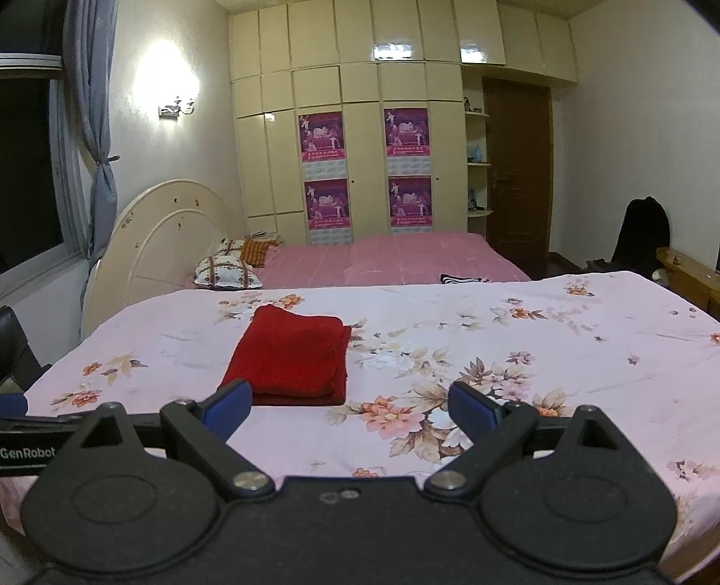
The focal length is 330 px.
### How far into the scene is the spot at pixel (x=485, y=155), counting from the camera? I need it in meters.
about 2.993m

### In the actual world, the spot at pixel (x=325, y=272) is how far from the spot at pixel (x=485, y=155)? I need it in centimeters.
about 225.7cm

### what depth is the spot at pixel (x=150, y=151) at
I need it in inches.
about 60.2in

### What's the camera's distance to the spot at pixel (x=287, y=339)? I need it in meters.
about 0.615m

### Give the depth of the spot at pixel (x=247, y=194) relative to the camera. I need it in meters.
about 2.868m

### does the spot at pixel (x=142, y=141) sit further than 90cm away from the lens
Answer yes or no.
yes

